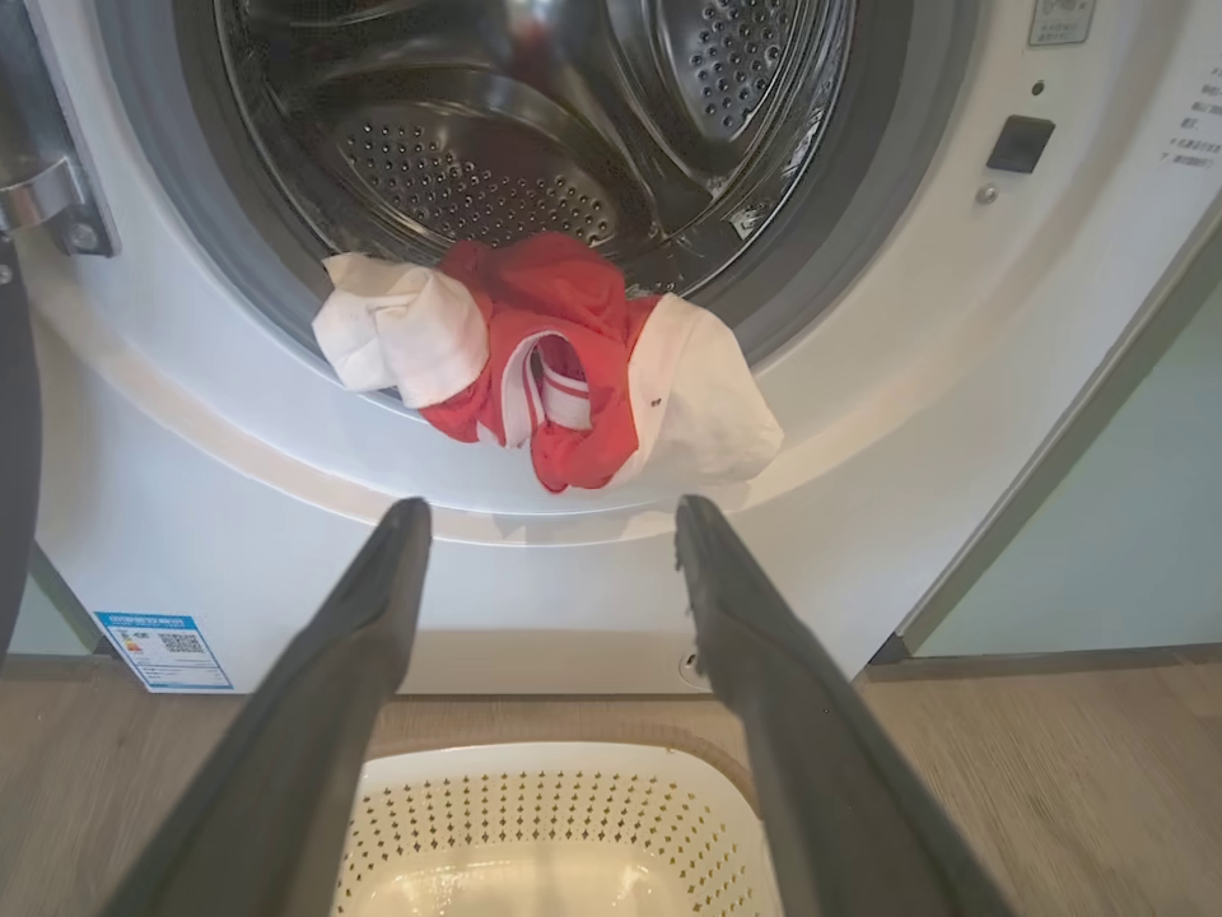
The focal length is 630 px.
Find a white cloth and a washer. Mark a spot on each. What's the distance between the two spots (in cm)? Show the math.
White cloth: at (402, 339), depth ≈ 29.2 cm
Washer: at (928, 282), depth ≈ 30.5 cm
Difference in the image plane ≈ 25.7 cm
Depth difference = 30.5 - 29.2 = 1.3 cm
Straight-line distance = sqrt(difference in the image plane^2 + depth difference^2) = sqrt(25.7^2 + 1.3^2) = 25.7 cm
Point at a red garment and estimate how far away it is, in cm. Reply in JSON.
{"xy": [550, 291], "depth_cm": 32.9}
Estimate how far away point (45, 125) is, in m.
0.239
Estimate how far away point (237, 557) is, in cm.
39.6
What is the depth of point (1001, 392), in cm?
33.1
